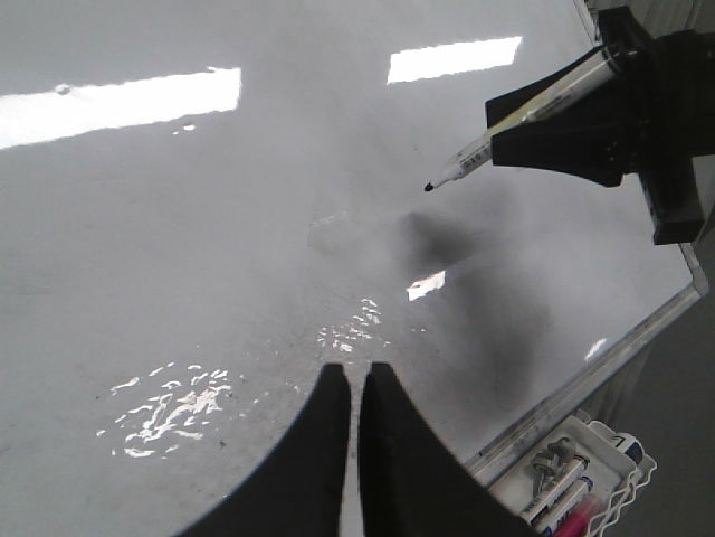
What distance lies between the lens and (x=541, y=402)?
0.41 meters

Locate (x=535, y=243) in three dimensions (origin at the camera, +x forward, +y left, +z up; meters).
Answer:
(0.457, -0.147, 0.002)

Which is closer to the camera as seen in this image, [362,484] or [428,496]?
[428,496]

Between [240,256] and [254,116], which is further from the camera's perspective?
[254,116]

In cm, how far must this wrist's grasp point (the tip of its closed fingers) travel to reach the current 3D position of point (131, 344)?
17.5

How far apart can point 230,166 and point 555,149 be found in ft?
0.59

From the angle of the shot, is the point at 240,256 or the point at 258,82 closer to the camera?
the point at 240,256

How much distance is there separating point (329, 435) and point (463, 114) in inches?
15.55

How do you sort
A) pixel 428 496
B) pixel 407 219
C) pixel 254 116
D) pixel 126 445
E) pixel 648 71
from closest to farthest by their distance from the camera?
pixel 428 496, pixel 126 445, pixel 648 71, pixel 254 116, pixel 407 219

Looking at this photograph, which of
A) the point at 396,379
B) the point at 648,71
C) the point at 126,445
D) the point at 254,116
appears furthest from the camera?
the point at 254,116

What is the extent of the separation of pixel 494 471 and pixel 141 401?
227mm

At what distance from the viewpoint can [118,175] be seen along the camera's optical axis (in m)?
0.27

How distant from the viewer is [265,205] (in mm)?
317

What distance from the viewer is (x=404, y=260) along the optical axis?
1.210 feet

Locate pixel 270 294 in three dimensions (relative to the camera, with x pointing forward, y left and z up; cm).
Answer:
(30.4, 4.8, -2.7)

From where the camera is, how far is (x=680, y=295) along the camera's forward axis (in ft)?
1.88

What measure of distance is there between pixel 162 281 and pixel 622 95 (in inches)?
9.95

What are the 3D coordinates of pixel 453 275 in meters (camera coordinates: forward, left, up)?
(0.391, -0.067, -0.021)

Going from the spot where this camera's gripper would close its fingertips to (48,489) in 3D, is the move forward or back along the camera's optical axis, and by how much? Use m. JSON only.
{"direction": "forward", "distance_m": 0.108}

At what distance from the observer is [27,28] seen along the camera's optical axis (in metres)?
0.26

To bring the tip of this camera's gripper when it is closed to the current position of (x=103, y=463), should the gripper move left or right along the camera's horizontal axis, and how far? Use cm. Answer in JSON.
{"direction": "left", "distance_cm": 10.9}

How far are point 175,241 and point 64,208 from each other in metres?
0.05

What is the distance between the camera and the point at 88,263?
25.4cm

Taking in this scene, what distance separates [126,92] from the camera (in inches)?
11.23

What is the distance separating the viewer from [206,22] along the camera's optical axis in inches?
12.74

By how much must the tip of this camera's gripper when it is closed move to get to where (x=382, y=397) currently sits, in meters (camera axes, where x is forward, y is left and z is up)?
(-0.021, -0.005, 0.007)

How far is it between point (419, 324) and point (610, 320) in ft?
0.73
